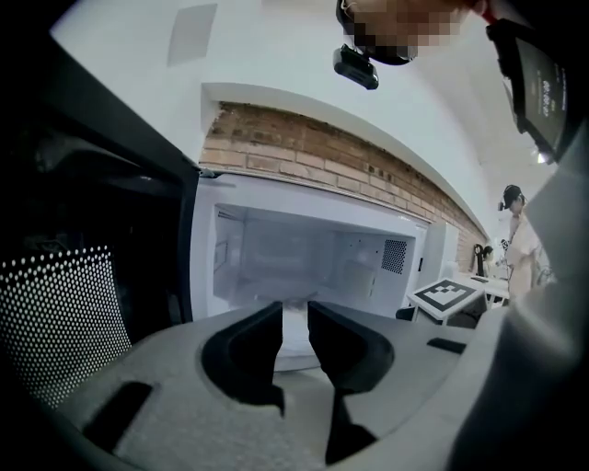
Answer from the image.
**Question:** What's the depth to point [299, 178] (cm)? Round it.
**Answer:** 50 cm, roughly.

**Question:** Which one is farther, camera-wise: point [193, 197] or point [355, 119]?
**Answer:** It would be point [355, 119].

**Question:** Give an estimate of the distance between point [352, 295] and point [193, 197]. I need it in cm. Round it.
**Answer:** Around 36 cm.

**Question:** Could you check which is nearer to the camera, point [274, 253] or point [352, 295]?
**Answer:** It's point [352, 295].

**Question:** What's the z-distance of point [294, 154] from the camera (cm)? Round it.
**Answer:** Its depth is about 49 cm.

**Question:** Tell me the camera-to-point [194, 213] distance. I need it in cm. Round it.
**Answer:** The depth is 11 cm.

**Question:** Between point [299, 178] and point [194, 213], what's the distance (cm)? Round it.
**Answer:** Around 46 cm, point to point.

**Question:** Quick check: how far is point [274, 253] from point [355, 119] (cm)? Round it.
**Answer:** Roughly 58 cm in a straight line.

